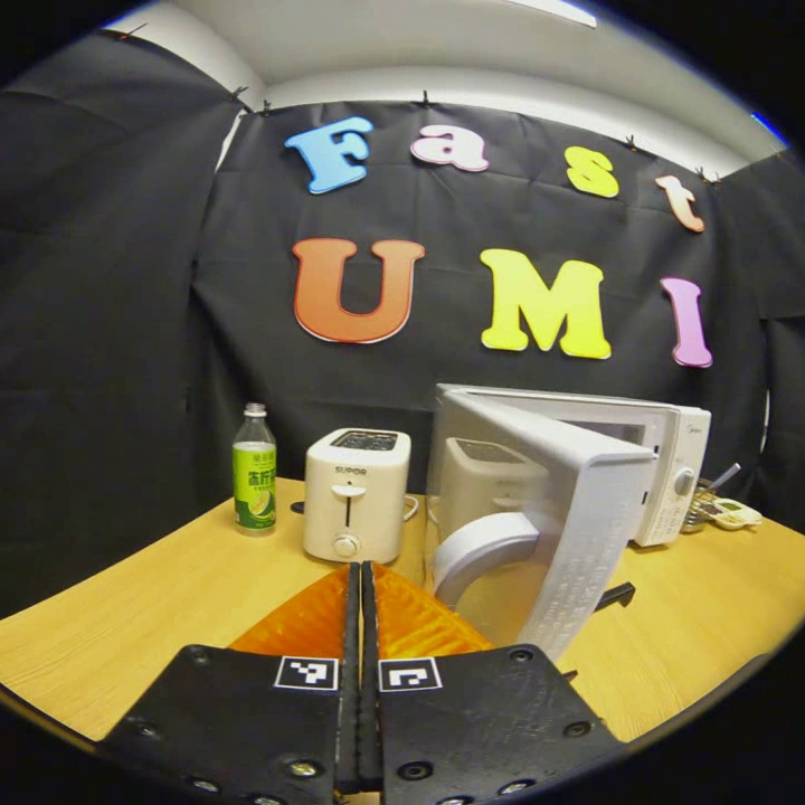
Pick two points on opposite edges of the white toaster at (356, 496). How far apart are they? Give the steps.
Real size: about 11.8 cm
Edges: (305, 492), (406, 500)
Apparent size = sqrt((406 - 305)^2 + (500 - 492)^2) = 101 px
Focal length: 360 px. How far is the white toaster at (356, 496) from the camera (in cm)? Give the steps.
Distance from the camera = focal length * real size / apparent size = 360 * 11.8 / 101 = 42.1 cm
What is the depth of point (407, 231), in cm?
78.1
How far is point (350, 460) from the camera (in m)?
0.391
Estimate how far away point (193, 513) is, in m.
0.815
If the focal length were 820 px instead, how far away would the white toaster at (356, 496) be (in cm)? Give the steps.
Distance from the camera = focal length * real size / apparent size = 820 * 11.8 / 101 = 95.8 cm
